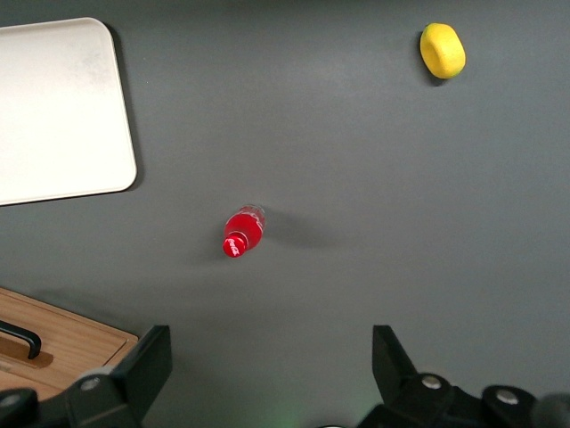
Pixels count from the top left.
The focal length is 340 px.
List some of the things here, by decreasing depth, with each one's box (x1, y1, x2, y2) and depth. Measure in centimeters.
1. white tray: [0, 18, 136, 205]; 56.2 cm
2. wooden box: [0, 288, 138, 399]; 54.8 cm
3. yellow lemon: [419, 23, 466, 79]; 50.3 cm
4. red soda bottle: [223, 205, 265, 258]; 43.2 cm

